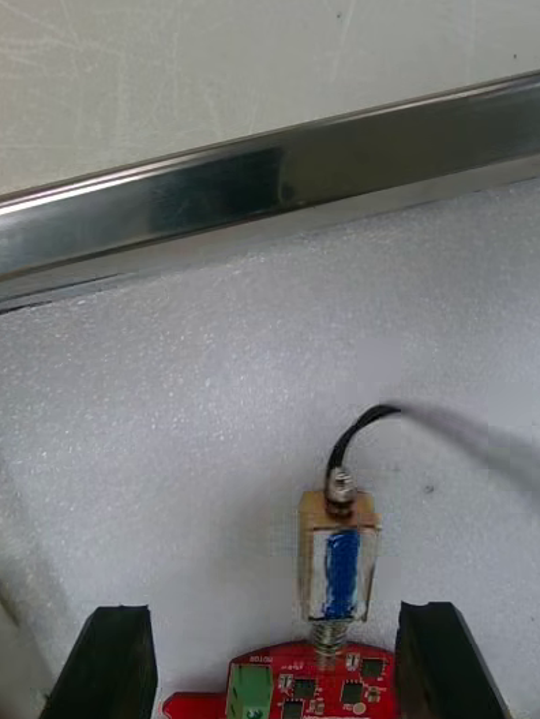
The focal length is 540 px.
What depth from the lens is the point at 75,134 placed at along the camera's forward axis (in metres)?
0.106

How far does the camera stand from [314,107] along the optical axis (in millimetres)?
108

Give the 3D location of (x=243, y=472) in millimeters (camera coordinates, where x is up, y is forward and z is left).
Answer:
(-27, 126, 6)

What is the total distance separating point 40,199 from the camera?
8.1cm

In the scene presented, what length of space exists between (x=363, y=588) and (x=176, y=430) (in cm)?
5.6

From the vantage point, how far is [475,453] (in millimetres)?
131

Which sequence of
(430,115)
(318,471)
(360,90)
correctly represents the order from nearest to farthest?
(430,115), (360,90), (318,471)

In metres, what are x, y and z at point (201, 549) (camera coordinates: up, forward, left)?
(-0.047, 0.132, 0.017)

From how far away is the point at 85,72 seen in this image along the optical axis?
0.103 metres

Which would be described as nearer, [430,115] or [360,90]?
[430,115]

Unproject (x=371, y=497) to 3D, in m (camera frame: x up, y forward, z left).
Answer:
(-0.034, 0.132, -0.025)

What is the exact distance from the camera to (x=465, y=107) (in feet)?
0.270

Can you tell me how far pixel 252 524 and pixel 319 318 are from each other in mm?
53

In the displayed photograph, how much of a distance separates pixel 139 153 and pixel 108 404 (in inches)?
2.09

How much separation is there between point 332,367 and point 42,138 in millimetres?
75

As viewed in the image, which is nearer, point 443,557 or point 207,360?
point 207,360

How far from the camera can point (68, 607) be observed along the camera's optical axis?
13.3 centimetres

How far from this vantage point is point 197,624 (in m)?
0.138

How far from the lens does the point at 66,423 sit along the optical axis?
119 mm

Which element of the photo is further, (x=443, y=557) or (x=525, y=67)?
(x=443, y=557)

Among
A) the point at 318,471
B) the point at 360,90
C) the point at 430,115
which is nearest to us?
the point at 430,115

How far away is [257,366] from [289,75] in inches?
2.34

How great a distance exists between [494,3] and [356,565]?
0.395 ft
